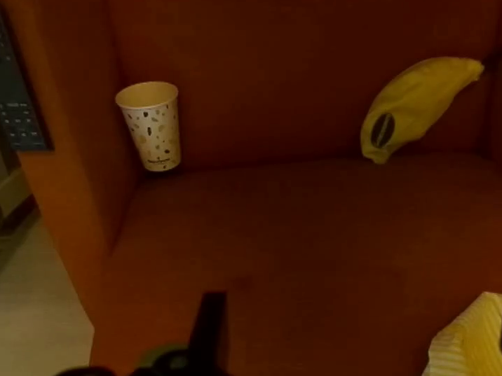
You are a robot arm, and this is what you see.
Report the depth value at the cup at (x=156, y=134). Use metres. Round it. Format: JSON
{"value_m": 0.74}
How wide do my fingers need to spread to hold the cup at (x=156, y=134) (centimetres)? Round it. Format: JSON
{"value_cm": 7}
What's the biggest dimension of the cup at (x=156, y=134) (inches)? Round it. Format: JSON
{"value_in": 5}
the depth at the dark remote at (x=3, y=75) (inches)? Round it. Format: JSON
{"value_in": 22}
